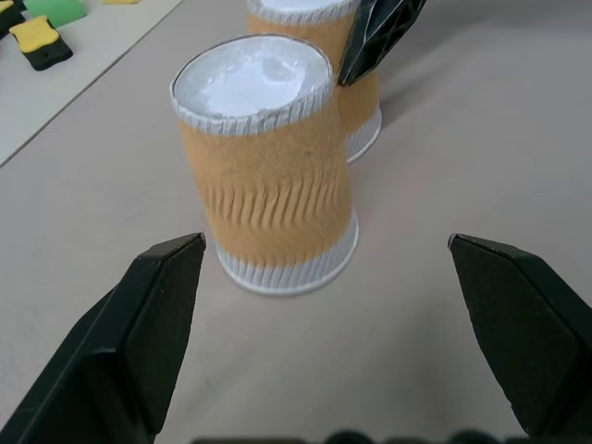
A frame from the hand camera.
The standing cup near (266,166) nearer to the lens than the spot at (478,51)? Format: JSON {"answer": true}
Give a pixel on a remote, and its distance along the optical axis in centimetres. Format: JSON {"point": null, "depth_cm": null}
How much distance lies between the spot at (446,225) and the spot at (398,83), point to point in centimetres? Format: JSON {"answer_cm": 12.0}
